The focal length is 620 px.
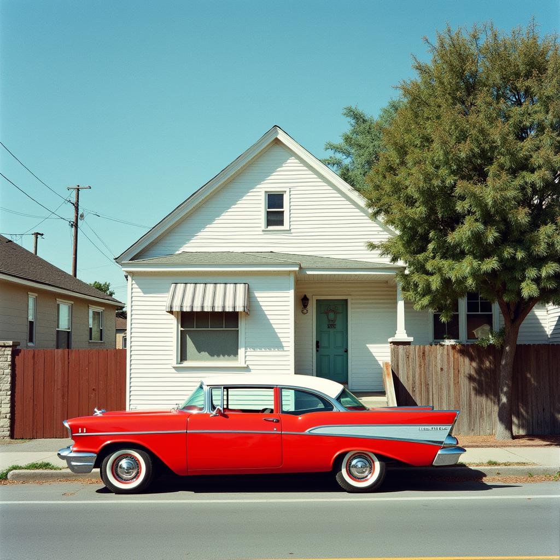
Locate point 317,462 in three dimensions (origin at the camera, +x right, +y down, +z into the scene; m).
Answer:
(0.50, 2.45, 8.27)

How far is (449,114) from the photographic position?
36.2ft

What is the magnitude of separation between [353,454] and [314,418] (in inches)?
28.3

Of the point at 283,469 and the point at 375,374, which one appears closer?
the point at 283,469

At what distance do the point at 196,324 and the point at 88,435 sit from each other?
6.19m

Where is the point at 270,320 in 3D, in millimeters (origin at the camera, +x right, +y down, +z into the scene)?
(-208, 925, 14180)

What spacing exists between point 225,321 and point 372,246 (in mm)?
3818

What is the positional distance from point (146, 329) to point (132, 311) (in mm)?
530

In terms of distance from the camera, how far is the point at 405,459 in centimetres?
836

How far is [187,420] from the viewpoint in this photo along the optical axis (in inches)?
328

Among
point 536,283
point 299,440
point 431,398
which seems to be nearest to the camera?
point 299,440

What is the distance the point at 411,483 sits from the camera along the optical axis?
30.0 feet

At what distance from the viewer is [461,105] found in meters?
11.8

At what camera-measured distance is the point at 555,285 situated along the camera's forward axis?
10781 mm

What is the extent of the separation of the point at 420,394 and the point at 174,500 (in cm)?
683

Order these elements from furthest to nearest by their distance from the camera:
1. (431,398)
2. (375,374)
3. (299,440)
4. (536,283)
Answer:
(375,374)
(431,398)
(536,283)
(299,440)

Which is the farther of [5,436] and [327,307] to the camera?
[327,307]

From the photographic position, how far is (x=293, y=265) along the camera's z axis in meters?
13.9

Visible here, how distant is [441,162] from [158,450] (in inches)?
274

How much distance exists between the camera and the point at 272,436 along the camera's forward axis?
27.0 ft

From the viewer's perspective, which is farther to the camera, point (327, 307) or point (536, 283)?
point (327, 307)

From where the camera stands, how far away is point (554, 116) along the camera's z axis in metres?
10.8

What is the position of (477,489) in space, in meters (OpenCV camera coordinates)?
(2.82, 2.99, 8.81)
